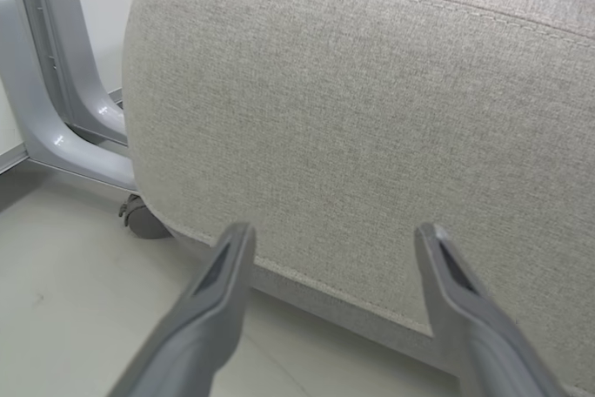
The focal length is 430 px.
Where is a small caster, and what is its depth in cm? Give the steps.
Position in the image: (142, 226)
Edge pixels: (125, 202), (156, 239)
Span in the image = √((156 − 125)² + (239 − 202)²) = 48 px
Actual span ≈ 5.4 cm
Depth = focal length × actual span / span in the image = 430 × 5.4 / 48 = 48.4 cm
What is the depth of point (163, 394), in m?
0.065
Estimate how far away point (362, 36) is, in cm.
23.0
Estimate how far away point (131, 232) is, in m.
0.510
